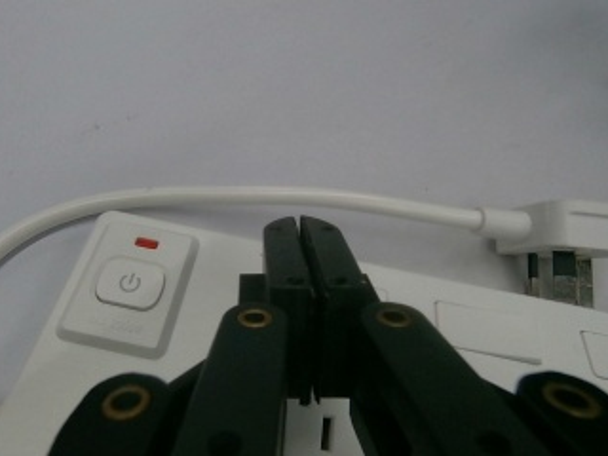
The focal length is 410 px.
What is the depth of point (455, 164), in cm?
19.3
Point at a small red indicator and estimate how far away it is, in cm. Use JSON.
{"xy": [143, 242], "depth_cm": 12.2}
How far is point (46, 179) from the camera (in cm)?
16.5
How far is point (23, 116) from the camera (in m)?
0.183
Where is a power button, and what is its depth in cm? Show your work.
Position in the image: (130, 285)
Opposite edges: (100, 277), (161, 289)
Span in the image = sqrt((161 - 100)^2 + (289 - 277)^2) = 62 px
True span ≈ 1.7 cm
Distance from the camera = focal length * true span / span in the image = 410 * 1.7 / 62 = 11.2 cm
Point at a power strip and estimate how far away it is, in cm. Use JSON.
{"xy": [137, 327], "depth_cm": 10.8}
